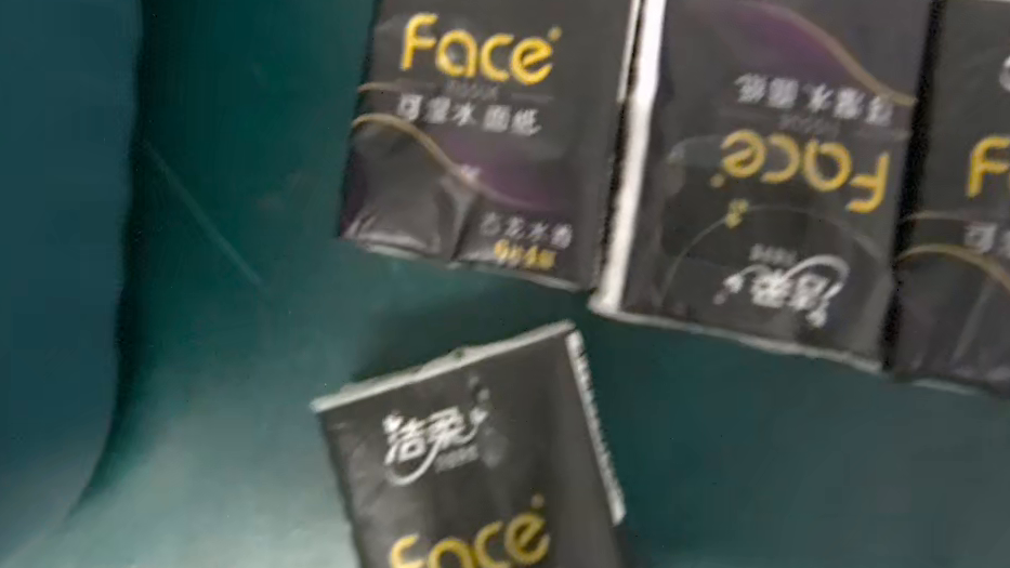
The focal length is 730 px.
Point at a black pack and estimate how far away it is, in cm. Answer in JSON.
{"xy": [486, 119], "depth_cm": 12.5}
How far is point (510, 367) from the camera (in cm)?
11.1
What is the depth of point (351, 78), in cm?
14.9
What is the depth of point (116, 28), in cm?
13.0
